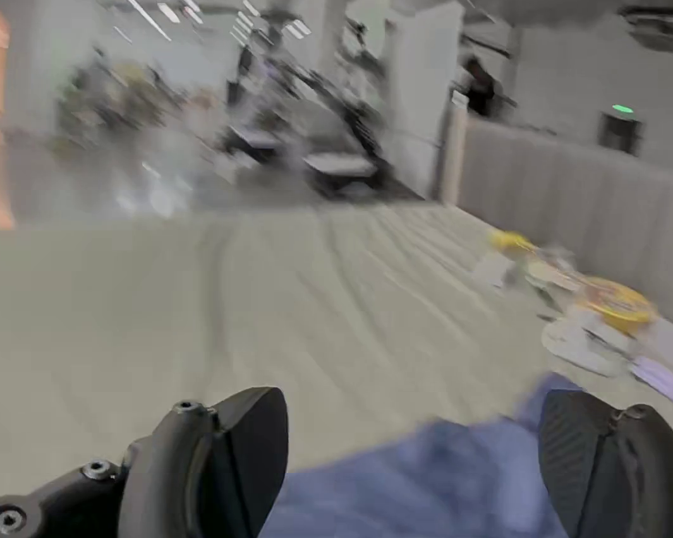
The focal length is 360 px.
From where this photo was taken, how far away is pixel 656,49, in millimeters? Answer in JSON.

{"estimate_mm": 3752}

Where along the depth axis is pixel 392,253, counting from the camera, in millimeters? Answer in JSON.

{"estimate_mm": 880}

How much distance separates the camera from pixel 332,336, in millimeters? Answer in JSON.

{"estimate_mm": 575}

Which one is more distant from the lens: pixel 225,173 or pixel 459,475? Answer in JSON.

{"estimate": "pixel 225,173"}

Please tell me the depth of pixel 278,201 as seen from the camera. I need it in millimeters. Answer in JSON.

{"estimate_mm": 2862}

